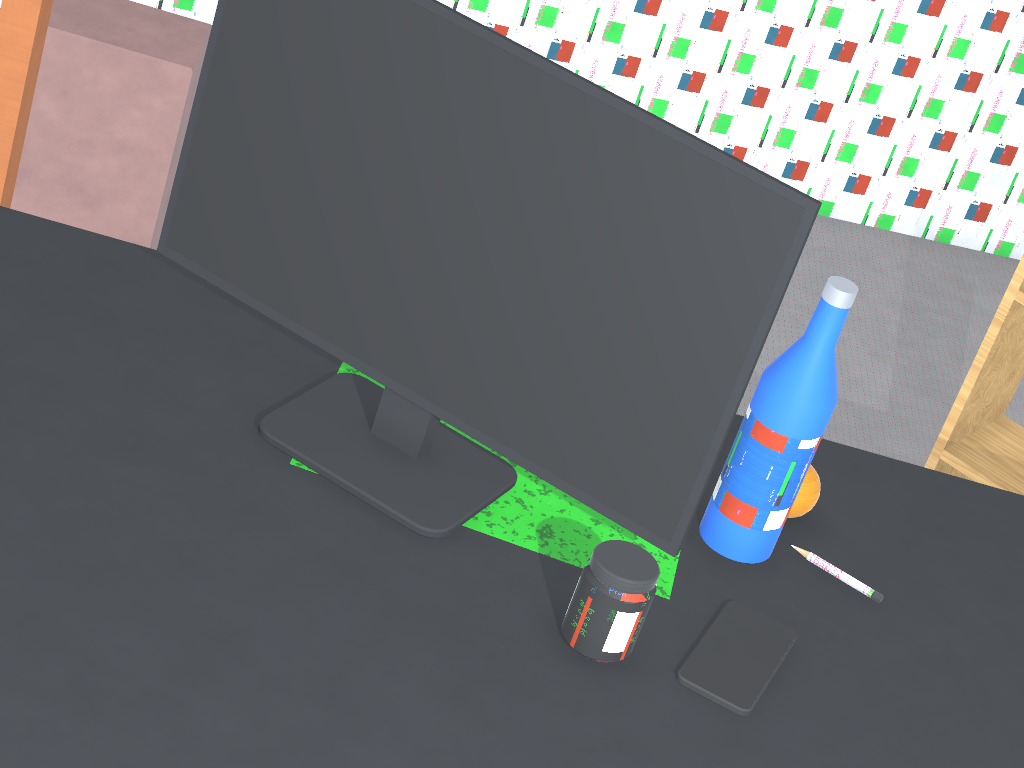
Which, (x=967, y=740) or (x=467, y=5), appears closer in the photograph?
(x=967, y=740)

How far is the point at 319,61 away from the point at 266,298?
25.3 cm

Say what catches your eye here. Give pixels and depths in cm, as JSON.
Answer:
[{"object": "bottle", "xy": [779, 436], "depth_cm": 223.6}, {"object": "monitor", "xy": [479, 261], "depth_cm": 215.1}]

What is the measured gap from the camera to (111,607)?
1.975m

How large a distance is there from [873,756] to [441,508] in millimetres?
458

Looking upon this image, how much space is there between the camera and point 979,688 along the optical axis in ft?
7.375

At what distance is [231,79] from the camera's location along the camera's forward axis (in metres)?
2.223

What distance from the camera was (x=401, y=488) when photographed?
2.228m

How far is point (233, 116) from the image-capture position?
223.7 centimetres

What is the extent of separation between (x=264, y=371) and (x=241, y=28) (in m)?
0.352

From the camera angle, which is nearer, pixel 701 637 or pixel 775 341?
pixel 701 637

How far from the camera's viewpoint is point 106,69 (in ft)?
12.275

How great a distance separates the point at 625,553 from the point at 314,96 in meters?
0.510

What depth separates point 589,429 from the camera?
215.2 cm

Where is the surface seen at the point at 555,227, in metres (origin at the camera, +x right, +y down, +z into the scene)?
(0.039, -0.139, 2.099)

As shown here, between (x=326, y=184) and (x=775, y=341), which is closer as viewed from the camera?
(x=326, y=184)

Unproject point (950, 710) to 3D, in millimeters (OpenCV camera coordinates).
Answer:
(409, 304, 2204)

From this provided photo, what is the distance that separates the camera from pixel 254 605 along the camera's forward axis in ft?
6.669
